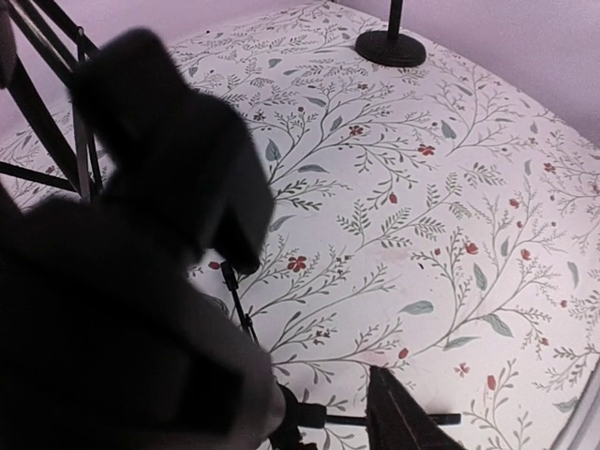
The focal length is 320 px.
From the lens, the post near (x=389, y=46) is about 16 inches away.
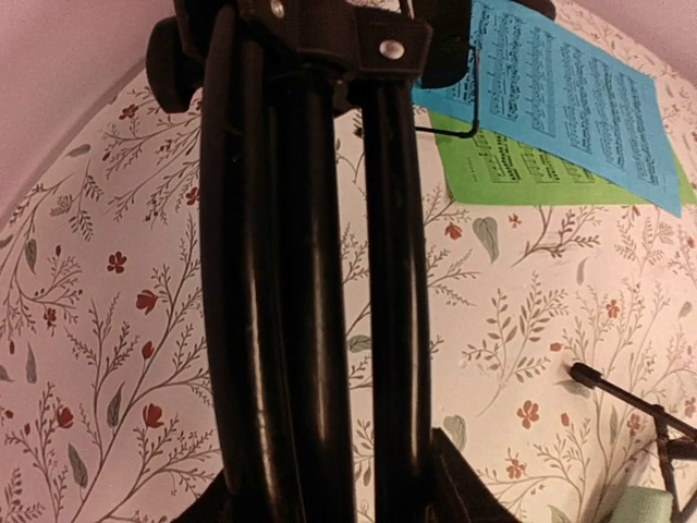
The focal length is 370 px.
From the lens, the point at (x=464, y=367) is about 8 inches away.
